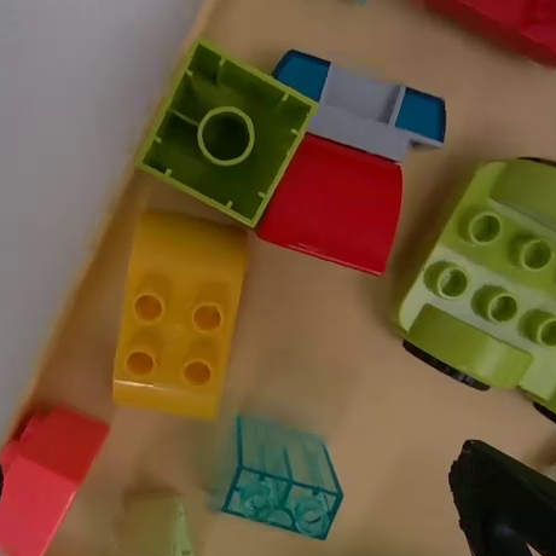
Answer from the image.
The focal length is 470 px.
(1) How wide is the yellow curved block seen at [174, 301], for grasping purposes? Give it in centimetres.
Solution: 3.1 centimetres
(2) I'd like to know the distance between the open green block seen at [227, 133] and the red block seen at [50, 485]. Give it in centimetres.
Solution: 10.9 centimetres
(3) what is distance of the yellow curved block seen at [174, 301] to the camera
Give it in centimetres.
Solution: 13.3 centimetres
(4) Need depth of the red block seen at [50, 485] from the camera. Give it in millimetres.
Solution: 134 millimetres
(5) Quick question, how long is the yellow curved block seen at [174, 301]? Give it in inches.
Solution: 2.3 inches
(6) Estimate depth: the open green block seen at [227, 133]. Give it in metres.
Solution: 0.117 metres
